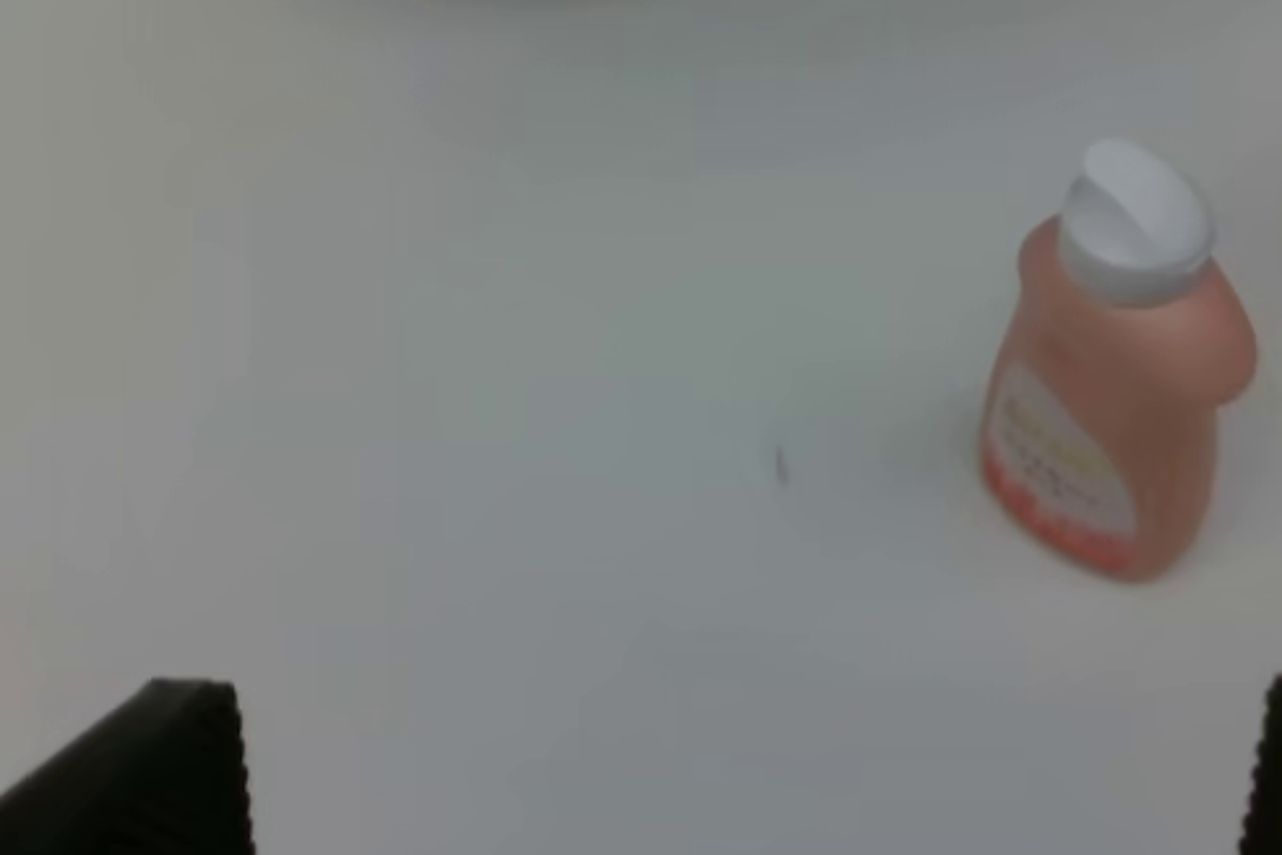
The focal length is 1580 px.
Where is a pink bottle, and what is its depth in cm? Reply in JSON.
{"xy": [1129, 340], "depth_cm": 30.3}
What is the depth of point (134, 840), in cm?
10.1
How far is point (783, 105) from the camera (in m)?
0.46
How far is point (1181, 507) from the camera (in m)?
0.35
